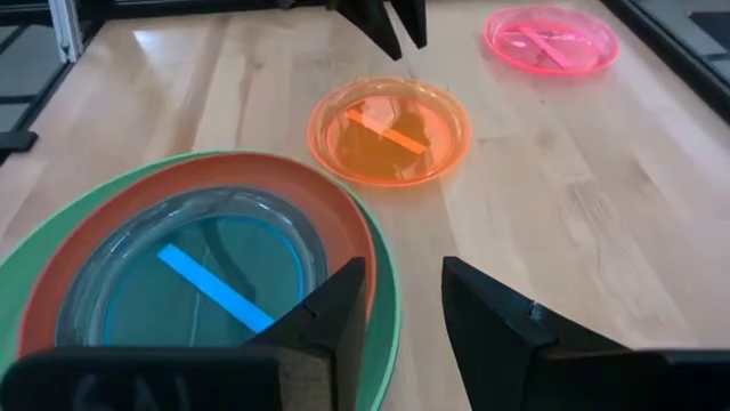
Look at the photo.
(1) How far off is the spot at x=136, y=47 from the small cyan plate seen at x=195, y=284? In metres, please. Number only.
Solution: 0.415
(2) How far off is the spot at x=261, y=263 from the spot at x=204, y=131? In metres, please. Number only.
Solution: 0.201
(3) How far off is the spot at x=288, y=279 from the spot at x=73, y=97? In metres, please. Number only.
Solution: 0.383
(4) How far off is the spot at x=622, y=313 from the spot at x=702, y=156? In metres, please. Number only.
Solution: 0.201
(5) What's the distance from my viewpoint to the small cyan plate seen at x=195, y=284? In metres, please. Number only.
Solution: 0.237
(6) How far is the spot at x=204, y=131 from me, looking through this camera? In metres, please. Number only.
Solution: 0.380
